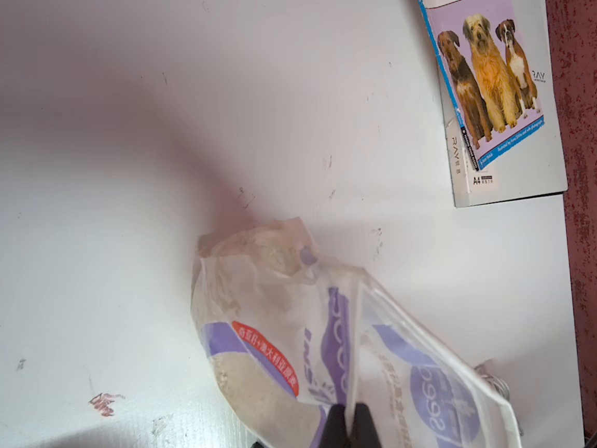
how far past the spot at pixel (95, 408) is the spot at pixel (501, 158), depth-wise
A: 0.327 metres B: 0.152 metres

B

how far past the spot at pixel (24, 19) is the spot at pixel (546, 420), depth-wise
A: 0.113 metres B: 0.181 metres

B

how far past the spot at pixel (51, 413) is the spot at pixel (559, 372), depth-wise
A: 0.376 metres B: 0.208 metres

B

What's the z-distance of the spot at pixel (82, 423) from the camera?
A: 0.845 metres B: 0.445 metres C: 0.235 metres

C

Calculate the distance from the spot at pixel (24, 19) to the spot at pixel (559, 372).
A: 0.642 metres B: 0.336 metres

A

